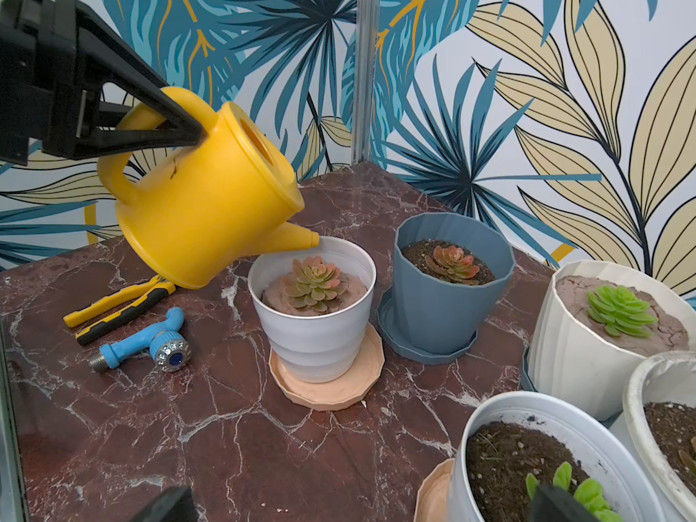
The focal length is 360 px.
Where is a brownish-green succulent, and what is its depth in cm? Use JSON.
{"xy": [315, 286], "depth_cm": 36.2}
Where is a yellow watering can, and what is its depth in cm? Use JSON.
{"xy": [209, 207], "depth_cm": 26.8}
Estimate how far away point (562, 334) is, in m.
0.35
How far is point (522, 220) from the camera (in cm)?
64.3
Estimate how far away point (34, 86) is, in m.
0.17
